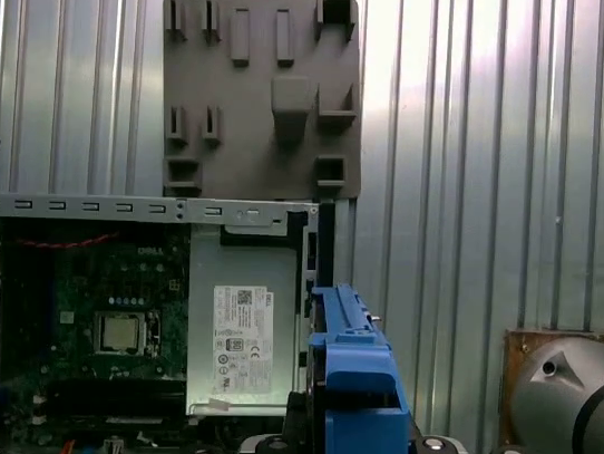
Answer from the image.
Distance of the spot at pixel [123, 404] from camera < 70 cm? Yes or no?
yes

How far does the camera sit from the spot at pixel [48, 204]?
about 29.8 cm

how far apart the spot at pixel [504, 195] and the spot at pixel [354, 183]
about 17.0 cm

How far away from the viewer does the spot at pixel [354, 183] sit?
about 47.2 cm

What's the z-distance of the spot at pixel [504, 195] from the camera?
about 48.3 cm

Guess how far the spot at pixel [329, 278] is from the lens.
about 30.6 cm

